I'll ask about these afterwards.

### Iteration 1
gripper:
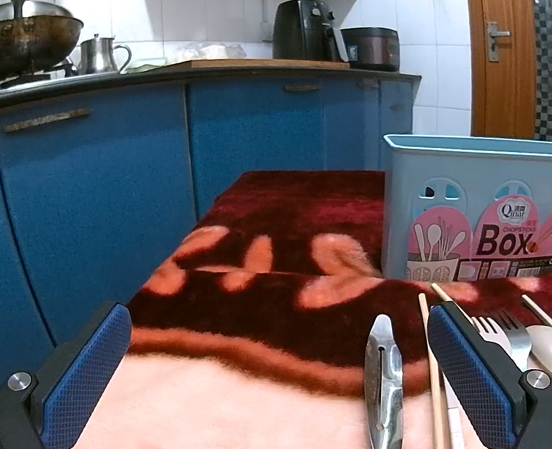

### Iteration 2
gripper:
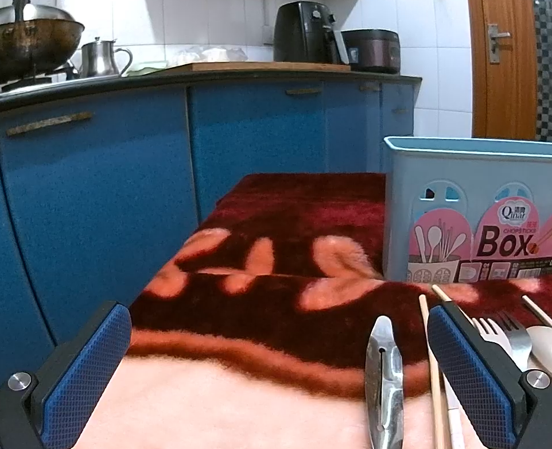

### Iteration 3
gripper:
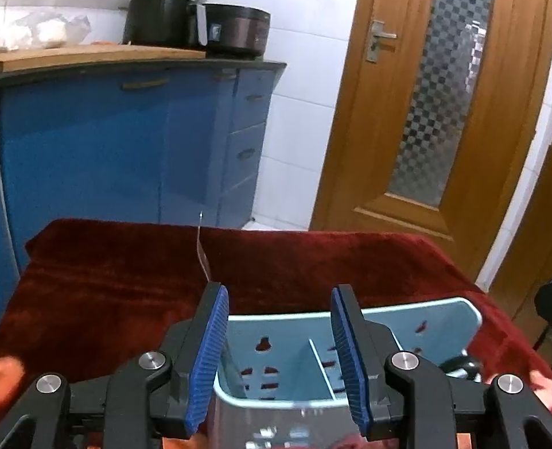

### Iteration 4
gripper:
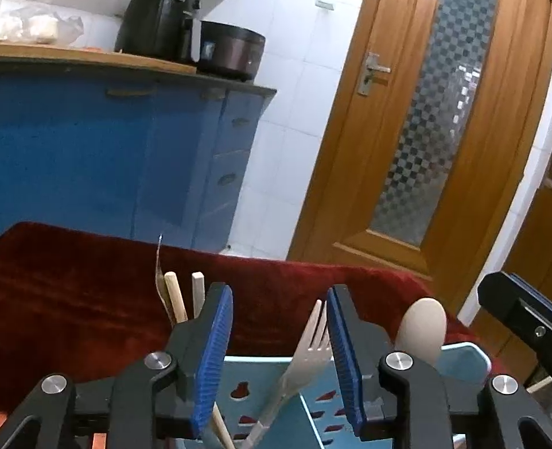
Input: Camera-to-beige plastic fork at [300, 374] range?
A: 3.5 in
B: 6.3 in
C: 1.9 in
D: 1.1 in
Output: B
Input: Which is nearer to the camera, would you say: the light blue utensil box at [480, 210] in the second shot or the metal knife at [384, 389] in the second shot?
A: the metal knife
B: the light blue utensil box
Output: A
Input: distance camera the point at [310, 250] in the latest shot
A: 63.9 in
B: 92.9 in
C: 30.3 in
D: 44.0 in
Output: A
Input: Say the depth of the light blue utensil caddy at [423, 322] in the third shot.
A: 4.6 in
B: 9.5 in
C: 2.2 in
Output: B
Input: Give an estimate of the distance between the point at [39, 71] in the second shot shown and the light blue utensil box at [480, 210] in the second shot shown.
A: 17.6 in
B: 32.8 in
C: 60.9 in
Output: B
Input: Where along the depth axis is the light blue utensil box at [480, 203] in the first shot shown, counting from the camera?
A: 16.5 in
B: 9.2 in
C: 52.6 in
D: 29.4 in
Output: B
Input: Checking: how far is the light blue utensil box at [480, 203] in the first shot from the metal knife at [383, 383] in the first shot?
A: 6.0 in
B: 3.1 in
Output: A
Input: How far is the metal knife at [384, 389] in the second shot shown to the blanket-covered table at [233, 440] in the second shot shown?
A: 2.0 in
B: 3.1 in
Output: B
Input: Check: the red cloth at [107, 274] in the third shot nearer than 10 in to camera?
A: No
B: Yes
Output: A
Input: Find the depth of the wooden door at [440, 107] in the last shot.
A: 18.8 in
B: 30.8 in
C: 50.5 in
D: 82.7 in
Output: C
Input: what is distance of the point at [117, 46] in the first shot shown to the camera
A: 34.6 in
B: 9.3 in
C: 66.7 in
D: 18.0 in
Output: A
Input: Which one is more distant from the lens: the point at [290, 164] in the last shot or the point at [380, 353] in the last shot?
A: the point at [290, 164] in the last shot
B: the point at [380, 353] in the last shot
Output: A
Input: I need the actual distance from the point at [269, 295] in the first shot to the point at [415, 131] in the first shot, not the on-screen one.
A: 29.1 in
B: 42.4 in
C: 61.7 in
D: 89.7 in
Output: C
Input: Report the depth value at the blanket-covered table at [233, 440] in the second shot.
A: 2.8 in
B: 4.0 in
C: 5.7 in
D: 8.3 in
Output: C
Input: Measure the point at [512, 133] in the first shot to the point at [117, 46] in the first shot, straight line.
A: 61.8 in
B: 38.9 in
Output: A
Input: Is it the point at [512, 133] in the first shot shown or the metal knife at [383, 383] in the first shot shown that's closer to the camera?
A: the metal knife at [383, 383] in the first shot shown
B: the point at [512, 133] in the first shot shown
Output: A
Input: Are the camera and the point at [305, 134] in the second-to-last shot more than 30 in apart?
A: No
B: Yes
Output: B
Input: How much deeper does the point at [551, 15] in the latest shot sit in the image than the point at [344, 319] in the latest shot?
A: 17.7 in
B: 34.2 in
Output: B
